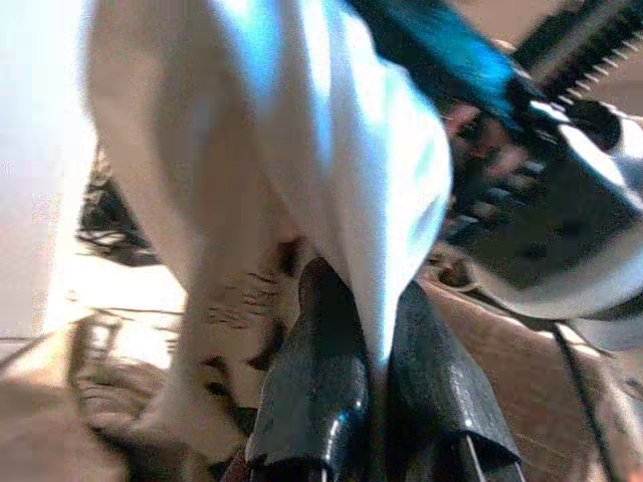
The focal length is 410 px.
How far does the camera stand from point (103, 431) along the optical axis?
0.252 meters

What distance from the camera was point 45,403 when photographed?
23.8 cm

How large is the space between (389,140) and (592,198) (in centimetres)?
6.6

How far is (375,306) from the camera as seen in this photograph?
0.062 m

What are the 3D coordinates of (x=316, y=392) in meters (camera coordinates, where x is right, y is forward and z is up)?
(-0.001, 0.055, -0.020)

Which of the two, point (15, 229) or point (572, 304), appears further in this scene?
point (15, 229)

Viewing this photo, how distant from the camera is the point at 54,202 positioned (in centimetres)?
27.6

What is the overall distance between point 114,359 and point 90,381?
0.077 ft

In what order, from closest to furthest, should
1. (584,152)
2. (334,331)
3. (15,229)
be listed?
(334,331), (584,152), (15,229)

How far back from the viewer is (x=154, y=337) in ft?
1.184

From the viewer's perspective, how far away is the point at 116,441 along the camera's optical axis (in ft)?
0.837

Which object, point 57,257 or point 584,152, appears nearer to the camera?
point 584,152

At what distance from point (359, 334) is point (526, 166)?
0.066m

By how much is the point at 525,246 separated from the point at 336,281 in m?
0.070

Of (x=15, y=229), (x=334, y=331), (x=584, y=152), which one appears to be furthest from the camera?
(x=15, y=229)

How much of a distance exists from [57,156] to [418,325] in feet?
0.950

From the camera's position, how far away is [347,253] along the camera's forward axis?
0.065 metres

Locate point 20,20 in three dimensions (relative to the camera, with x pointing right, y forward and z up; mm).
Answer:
(-175, 235, 127)

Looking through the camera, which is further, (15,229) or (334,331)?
(15,229)

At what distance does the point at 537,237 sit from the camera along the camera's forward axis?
0.364 feet

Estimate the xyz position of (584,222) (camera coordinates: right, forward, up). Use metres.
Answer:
(0.067, 0.105, 0.005)

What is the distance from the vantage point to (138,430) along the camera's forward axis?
0.264m

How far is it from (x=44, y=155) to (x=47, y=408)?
0.157 m
